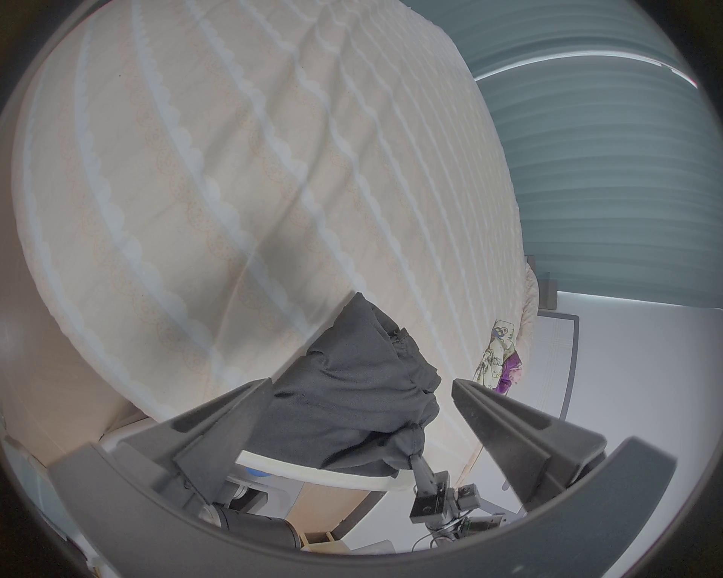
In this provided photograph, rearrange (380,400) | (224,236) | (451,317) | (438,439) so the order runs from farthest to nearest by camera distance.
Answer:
(438,439) > (451,317) > (380,400) > (224,236)

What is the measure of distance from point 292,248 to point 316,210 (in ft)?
0.143

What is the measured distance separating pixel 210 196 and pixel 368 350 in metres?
0.195

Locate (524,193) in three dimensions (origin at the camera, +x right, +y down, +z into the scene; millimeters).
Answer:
(1157, -680, 1038)

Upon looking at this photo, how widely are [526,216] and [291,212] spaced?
1697 millimetres

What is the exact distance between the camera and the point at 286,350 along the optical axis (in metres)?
0.166

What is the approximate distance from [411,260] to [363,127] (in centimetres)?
18.8

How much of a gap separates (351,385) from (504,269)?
76.8 centimetres

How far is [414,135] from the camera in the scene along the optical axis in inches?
10.26

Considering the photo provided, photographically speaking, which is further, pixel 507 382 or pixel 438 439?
pixel 507 382

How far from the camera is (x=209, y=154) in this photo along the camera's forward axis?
0.109 m

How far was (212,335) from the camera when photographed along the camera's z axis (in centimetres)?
12.6

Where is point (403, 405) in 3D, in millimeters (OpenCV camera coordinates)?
(60, 164, 247)

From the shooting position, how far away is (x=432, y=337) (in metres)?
0.328

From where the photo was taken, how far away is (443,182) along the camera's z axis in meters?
0.323

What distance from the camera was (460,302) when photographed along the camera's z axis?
1.284 feet

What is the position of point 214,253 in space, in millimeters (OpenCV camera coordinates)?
(-110, -27, 124)

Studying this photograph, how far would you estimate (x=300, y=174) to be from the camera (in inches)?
6.26

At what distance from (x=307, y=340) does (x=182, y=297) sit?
4.42 inches

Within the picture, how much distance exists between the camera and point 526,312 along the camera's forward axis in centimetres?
96.3

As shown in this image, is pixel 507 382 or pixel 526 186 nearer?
pixel 507 382

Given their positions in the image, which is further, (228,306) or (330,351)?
(330,351)

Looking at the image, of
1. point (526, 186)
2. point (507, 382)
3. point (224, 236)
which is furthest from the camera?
point (526, 186)
